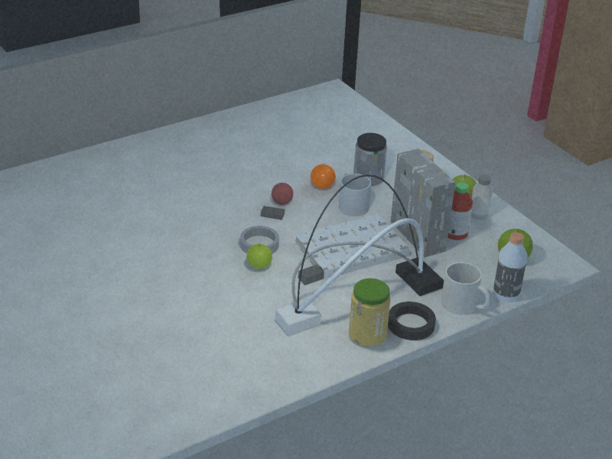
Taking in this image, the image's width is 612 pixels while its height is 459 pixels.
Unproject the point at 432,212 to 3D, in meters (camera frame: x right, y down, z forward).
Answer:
(0.299, -0.041, 2.604)

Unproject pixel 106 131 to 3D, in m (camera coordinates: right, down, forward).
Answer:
(-0.550, -0.269, 3.042)

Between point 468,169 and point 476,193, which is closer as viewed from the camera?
point 476,193

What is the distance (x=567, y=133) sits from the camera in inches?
174.22

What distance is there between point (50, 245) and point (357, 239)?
745 millimetres

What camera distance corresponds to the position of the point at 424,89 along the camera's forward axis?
485.0 centimetres

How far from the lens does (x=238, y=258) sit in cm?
264.5

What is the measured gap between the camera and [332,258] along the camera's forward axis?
262.1cm

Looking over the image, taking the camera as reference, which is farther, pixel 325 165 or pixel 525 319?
pixel 525 319

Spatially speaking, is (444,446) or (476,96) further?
(476,96)

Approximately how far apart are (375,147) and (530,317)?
1.05m

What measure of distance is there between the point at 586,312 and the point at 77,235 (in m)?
1.77

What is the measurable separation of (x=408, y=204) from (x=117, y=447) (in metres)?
0.96

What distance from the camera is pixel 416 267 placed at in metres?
2.57

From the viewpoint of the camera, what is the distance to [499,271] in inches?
99.15

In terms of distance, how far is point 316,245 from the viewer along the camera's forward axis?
266.1cm

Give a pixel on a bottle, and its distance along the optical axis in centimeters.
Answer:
(482,198), 278.0 centimeters

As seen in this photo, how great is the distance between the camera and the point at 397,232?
9.059 feet
